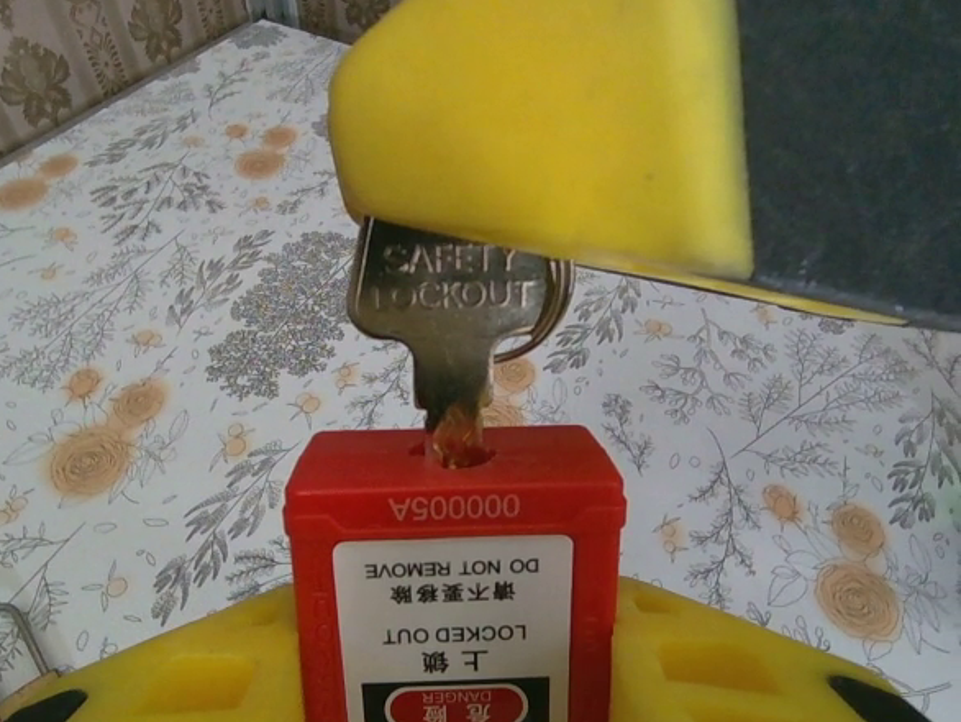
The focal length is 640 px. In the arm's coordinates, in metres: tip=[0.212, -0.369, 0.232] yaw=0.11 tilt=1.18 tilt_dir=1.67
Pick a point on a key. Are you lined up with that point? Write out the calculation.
Key: at (445, 296)
Spot straight below the gripper: (454, 612)
Error right in the image ~ -0.002 m
Error up in the image ~ 0.016 m
Image right, in the arm's axes = (cos(yaw), sin(yaw)) = (cos(0.11), sin(0.11)) = (0.994, 0.110)
Image up, in the arm's axes = (-sin(yaw), cos(yaw)) = (-0.110, 0.994)
Move = error right * image right + error up * image up = -0.002 * (0.994, 0.110) + 0.016 * (-0.110, 0.994) = (-0.004, 0.016) m
Target = tip + move = (0.212, -0.369) + (-0.004, 0.016) = (0.208, -0.353) m
Length of the move = sqrt((-0.004)**2 + 0.016**2) = 0.016 m
Lined up (within 0.02 m)? 0.016 < 0.02, so yes
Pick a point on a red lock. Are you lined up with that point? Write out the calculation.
Red lock: at (456, 550)
Spot straight below the gripper: (454, 612)
Error right in the image ~ -0.001 m
Error up in the image ~ -0.003 m
Image right, in the arm's axes = (cos(yaw), sin(yaw)) = (cos(0.11), sin(0.11)) = (0.994, 0.110)
Image up, in the arm's axes = (-sin(yaw), cos(yaw)) = (-0.110, 0.994)
Move = error right * image right + error up * image up = -0.001 * (0.994, 0.110) + (-0.003) * (-0.110, 0.994) = (-0.001, -0.003) m
Target = tip + move = (0.212, -0.369) + (-0.001, -0.003) = (0.211, -0.372) m
Length of the move = sqrt((-0.001)**2 + (-0.003)**2) = 0.003 m
Lined up (within 0.02 m)? 0.003 < 0.02, so yes
